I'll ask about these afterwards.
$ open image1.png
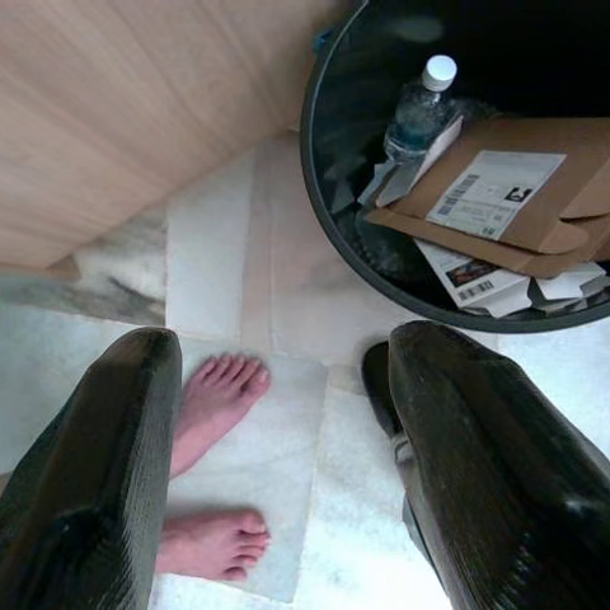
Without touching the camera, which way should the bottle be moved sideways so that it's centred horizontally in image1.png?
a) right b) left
b
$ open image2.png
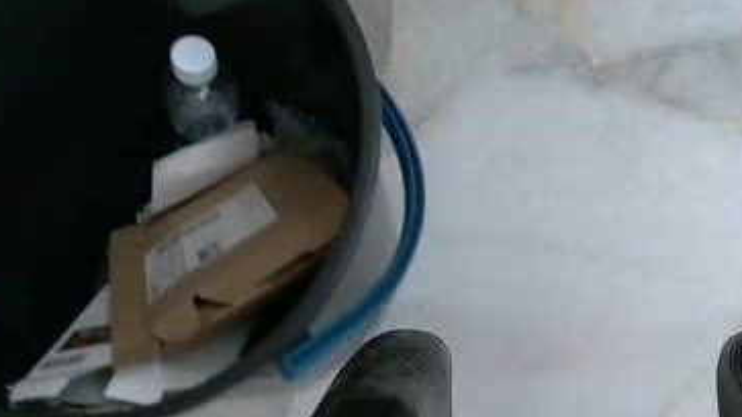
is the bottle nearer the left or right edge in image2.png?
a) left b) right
a
